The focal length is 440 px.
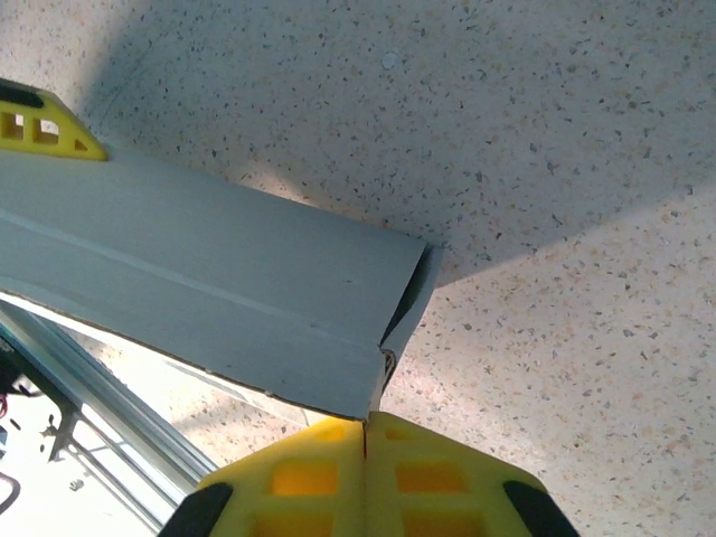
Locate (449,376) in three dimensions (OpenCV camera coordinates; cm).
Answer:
(4.7, 5.5, 23.1)

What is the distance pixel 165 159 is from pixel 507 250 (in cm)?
21.5

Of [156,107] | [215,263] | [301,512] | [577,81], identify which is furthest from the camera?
[156,107]

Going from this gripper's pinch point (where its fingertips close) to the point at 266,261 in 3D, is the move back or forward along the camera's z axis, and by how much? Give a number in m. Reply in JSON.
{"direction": "forward", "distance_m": 0.054}

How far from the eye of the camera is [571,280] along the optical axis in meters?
0.201

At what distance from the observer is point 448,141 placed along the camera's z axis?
0.210m

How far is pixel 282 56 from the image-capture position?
0.235m

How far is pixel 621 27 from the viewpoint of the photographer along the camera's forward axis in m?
0.177

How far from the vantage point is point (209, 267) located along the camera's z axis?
132mm

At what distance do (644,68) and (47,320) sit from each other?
0.425m

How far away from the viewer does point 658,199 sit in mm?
183

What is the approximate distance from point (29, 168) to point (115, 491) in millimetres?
295

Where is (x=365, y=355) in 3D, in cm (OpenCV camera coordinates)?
(0.1, 2.0, 10.7)

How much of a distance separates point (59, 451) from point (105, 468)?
0.053 m

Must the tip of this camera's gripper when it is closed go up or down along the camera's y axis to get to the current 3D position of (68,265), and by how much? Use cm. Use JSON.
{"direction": "up", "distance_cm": 3.7}

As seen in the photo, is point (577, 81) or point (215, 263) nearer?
point (215, 263)

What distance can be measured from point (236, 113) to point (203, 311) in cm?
17.6

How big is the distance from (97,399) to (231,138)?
0.793 ft

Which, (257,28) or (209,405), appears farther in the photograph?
(209,405)

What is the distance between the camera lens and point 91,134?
204 millimetres

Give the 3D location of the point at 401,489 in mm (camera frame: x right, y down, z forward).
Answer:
(7, 34, 69)

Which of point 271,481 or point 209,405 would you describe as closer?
point 271,481

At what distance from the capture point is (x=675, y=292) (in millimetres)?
186

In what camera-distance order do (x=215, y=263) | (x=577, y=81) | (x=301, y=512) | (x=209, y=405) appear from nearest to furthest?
(x=301, y=512) < (x=215, y=263) < (x=577, y=81) < (x=209, y=405)

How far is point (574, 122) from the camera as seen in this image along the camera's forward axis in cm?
18.9

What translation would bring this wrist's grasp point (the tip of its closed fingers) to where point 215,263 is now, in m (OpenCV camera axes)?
(-0.046, -0.038, 0.043)

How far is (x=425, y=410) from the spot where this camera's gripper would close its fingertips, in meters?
0.156
